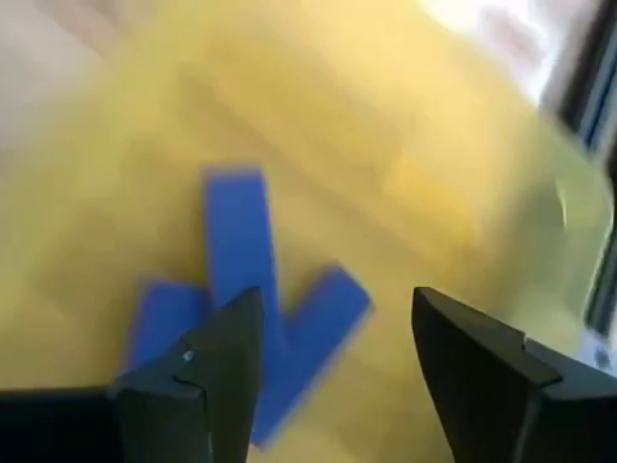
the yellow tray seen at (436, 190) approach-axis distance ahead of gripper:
133 mm
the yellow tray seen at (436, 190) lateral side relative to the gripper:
right
